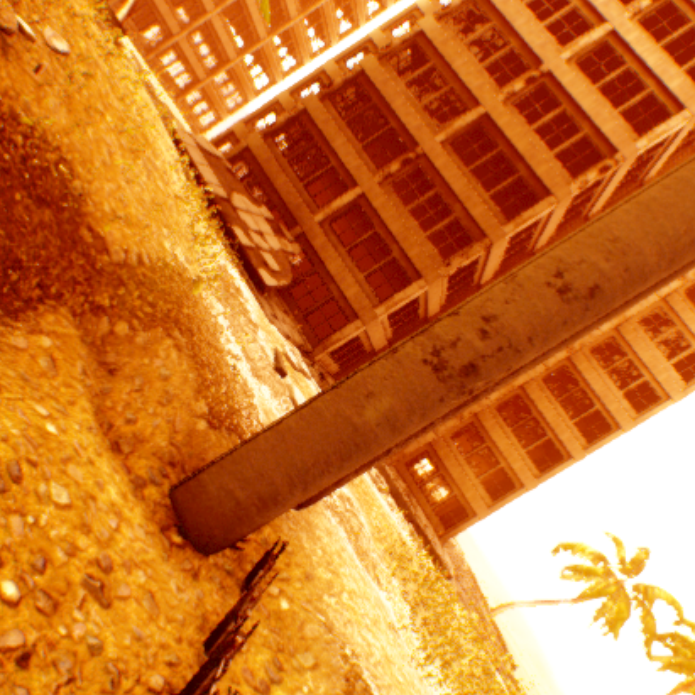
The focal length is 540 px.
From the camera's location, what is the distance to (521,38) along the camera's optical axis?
23.7 metres

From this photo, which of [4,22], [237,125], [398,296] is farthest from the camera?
[237,125]

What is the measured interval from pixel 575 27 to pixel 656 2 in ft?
10.5

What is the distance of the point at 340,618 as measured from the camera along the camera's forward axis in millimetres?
9308

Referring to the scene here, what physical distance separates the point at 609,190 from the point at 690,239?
19.2 meters

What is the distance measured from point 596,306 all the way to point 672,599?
32.2 metres

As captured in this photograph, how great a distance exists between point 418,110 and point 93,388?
20416 mm

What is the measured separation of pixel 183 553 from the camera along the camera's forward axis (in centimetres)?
760

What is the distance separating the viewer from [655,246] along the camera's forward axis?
7.62 m

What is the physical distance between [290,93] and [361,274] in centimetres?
1412

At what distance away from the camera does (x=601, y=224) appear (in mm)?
7847

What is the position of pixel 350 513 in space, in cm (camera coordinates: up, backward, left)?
(-421, -1339, -7)

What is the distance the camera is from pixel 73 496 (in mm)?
5911

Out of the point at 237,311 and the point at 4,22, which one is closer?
the point at 4,22

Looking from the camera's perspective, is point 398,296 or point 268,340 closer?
point 268,340

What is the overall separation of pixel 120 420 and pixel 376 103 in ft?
66.9

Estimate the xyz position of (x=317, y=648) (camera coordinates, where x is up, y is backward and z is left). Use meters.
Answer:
(-4.84, -8.37, 0.50)

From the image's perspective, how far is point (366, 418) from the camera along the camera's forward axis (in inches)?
301

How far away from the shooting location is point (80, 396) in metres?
7.28

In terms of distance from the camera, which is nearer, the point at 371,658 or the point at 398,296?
the point at 371,658

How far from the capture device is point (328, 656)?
8331 millimetres

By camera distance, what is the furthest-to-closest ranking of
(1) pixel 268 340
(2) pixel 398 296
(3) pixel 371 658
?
(2) pixel 398 296
(1) pixel 268 340
(3) pixel 371 658

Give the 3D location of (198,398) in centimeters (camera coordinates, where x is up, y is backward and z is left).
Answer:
(-94, -953, 267)
